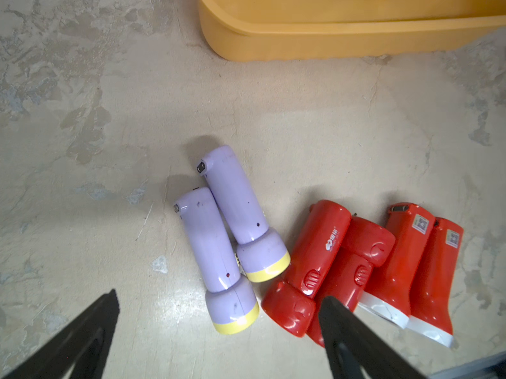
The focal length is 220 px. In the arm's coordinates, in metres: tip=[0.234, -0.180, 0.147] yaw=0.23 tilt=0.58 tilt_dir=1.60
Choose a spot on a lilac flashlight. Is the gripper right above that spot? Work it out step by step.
Lilac flashlight: at (263, 255)
Going straight down, the gripper lands at: (207, 259)
Offset right in the picture ≈ 0.049 m
Offset up in the picture ≈ 0.003 m
Picture right, in the arm's axes = (cos(yaw), sin(yaw)) = (cos(0.23), sin(0.23)) = (0.974, 0.228)
Picture up, in the arm's axes = (-sin(yaw), cos(yaw)) = (-0.228, 0.974)
Move = offset right × picture right + offset up × picture up = 0.049 × (0.974, 0.228) + 0.003 × (-0.228, 0.974) = (0.047, 0.014) m
Goal = tip + move = (0.234, -0.180) + (0.047, 0.014) = (0.281, -0.166) m
Distance to move = √(0.047² + 0.014²) = 0.049 m
Lined up (within 0.02 m)? 0.049 ≥ 0.02, so no
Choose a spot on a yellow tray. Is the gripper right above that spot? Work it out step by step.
Yellow tray: at (250, 29)
Going straight down, the gripper lands at: (207, 259)
Offset right in the picture ≈ 0.030 m
Offset up in the picture ≈ 0.166 m
Picture right, in the arm's axes = (cos(yaw), sin(yaw)) = (cos(0.23), sin(0.23)) = (0.974, 0.228)
Picture up, in the arm's axes = (-sin(yaw), cos(yaw)) = (-0.228, 0.974)
Move = offset right × picture right + offset up × picture up = 0.030 × (0.974, 0.228) + 0.166 × (-0.228, 0.974) = (-0.009, 0.169) m
Goal = tip + move = (0.234, -0.180) + (-0.009, 0.169) = (0.225, -0.011) m
Distance to move = √((-0.009)² + 0.169²) = 0.169 m
Lined up (within 0.02 m)? 0.169 ≥ 0.02, so no
